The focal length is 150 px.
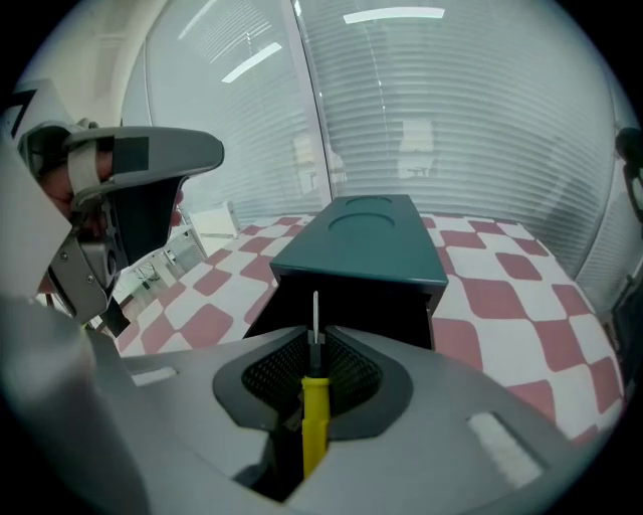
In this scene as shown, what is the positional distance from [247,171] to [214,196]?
0.897 ft

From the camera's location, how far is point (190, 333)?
0.499 feet

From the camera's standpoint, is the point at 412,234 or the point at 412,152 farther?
the point at 412,152

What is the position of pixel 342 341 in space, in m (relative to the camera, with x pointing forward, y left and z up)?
(0.079, -0.012, -0.049)

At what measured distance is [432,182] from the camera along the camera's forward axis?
29.8cm

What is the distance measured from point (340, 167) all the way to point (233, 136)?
390 mm

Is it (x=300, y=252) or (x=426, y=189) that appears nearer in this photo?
(x=300, y=252)

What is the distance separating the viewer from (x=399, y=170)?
315 mm

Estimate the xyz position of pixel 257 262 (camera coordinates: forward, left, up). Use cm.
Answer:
(26.9, 11.8, -1.3)

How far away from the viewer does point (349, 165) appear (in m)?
0.353

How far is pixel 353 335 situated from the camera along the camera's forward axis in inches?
3.30

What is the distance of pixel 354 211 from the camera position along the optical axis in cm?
21.0

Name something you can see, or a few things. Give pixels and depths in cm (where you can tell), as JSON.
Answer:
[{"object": "box", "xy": [368, 241], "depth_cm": 14.0}, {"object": "screwdriver", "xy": [313, 412]}]

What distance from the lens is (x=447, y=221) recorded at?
0.276 m

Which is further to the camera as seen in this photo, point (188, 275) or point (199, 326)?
point (188, 275)

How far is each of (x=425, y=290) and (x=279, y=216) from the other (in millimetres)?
464

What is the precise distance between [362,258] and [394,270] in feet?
0.091

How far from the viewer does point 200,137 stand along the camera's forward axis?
6.8 cm
